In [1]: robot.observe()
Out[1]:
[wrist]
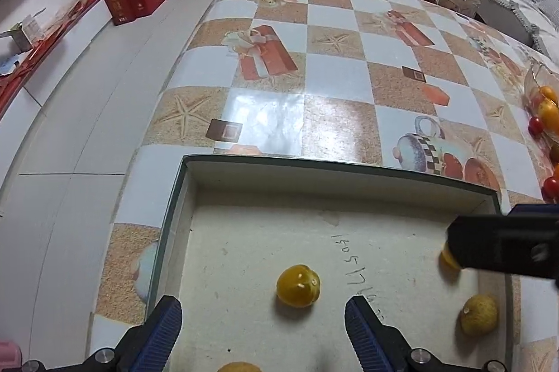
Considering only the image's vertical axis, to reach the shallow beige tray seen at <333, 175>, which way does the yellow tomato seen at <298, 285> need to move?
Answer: Up.
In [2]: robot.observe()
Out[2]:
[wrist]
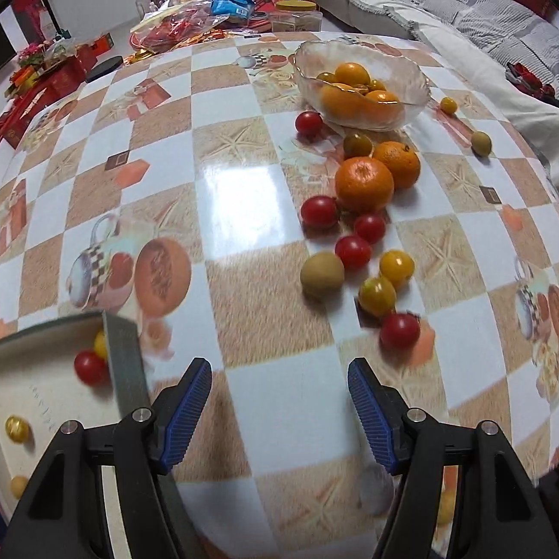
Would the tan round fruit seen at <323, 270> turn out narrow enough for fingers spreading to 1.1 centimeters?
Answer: No.
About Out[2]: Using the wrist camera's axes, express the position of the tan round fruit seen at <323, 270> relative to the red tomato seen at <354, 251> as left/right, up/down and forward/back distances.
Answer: 1.9 centimeters left, 1.2 centimeters down and 0.7 centimeters back.
